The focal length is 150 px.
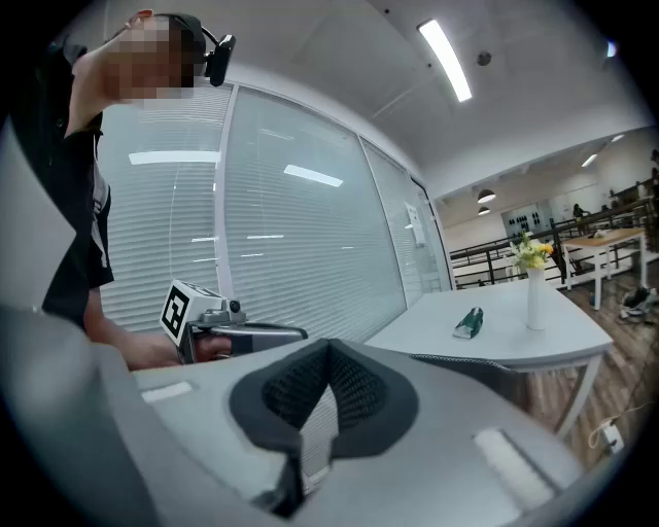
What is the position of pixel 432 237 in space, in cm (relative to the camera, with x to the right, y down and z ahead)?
(161.8, -40.3, 217.3)

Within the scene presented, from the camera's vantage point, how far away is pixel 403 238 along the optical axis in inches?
53.95

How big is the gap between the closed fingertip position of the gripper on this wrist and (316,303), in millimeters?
594

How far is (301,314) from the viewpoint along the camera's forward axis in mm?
626

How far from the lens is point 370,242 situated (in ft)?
3.35

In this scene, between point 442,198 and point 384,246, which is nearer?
point 384,246

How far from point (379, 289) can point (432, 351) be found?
0.52m

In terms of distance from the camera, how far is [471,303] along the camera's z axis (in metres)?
0.80

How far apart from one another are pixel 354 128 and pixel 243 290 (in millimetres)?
1902

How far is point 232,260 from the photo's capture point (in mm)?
510

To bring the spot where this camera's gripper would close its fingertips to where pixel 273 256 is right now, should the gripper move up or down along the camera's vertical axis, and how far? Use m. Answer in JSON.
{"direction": "up", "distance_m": 0.077}

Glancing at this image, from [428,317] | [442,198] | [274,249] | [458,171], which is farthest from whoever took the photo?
[442,198]

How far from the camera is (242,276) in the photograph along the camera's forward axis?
522 mm

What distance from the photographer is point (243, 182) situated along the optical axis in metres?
0.58

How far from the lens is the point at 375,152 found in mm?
1520

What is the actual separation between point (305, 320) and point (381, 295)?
1.846 feet

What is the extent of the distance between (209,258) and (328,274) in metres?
0.52

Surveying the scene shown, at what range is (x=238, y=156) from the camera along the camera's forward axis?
1.902 feet

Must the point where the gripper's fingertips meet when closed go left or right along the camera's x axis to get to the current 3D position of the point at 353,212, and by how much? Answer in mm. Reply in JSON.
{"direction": "right", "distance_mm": 161}

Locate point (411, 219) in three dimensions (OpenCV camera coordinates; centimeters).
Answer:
(93.3, -49.5, 163.5)

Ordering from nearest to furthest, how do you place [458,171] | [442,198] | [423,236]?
[423,236] < [458,171] < [442,198]

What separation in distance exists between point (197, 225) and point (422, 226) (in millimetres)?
2264

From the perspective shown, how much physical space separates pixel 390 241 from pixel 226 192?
113.9cm

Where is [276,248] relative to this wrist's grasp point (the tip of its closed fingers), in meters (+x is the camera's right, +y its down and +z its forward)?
(-0.216, -0.112, 0.518)

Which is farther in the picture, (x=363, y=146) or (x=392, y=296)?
(x=363, y=146)

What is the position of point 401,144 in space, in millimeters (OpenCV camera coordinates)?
(1411, -2357, 2498)

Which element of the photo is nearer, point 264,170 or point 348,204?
point 264,170
